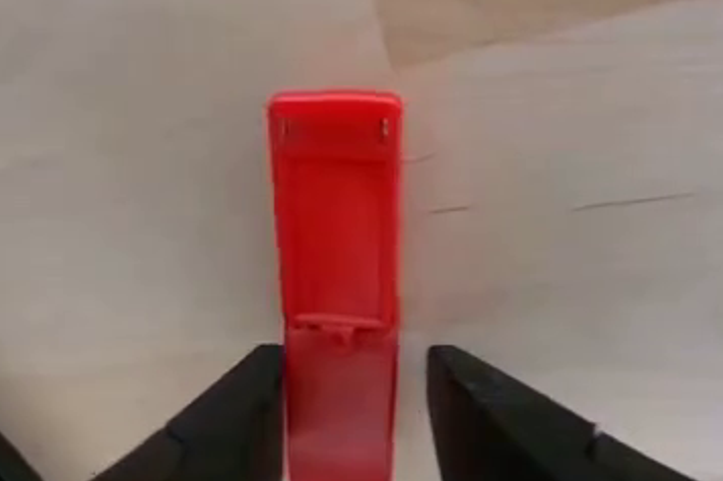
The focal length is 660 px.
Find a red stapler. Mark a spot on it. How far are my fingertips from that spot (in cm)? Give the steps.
Where the fingertips would meet: pixel (356, 378), depth ≈ 11.0 cm
Red stapler: pixel (338, 287), depth ≈ 9.6 cm
Forward = object depth − fingertip depth = 9.6 − 11.0 = -1.4 cm
Right of the fingertips ≈ -0.4 cm
Down from the fingertips ≈ -1.6 cm
Straight-line distance = √(forward² + right² + down²) = √((-1.4)² + (-0.4)² + (-1.6)²) = 2.2 cm
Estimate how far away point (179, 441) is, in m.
0.07
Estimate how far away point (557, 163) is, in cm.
10.3
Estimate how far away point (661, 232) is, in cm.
10.8
